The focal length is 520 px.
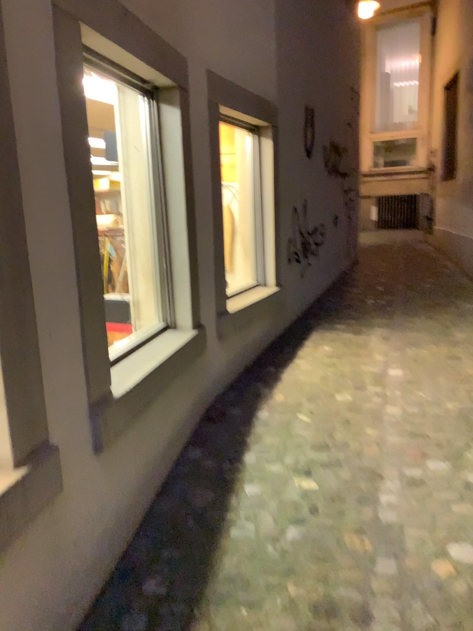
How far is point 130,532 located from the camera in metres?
1.95

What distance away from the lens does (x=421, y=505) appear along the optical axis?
79.5 inches

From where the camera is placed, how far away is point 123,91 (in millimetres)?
2541

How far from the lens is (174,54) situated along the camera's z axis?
2.34m

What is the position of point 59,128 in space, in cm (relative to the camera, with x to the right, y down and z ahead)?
(-49, -50, 144)

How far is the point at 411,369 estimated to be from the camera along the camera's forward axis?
3.29m

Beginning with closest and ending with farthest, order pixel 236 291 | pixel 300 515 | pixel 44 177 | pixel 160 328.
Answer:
pixel 44 177, pixel 300 515, pixel 160 328, pixel 236 291

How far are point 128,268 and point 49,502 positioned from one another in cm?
147

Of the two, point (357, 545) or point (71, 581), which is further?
point (357, 545)

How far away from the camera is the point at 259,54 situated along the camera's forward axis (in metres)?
3.59

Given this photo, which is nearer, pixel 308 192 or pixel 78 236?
pixel 78 236

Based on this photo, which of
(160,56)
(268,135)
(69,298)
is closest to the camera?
(69,298)

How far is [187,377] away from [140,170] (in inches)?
41.9

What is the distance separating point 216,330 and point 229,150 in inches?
45.9

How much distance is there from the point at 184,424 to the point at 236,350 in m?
0.81

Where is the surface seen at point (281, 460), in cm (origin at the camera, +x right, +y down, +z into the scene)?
(21, 69, 236)

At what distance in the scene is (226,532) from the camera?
75.7 inches

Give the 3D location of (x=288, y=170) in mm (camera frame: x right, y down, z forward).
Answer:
(414, -1087, 4082)

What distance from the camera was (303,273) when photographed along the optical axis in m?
4.48

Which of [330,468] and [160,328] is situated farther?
[160,328]

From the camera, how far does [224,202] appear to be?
312cm

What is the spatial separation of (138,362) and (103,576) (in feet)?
2.56

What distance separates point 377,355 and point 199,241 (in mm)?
1547
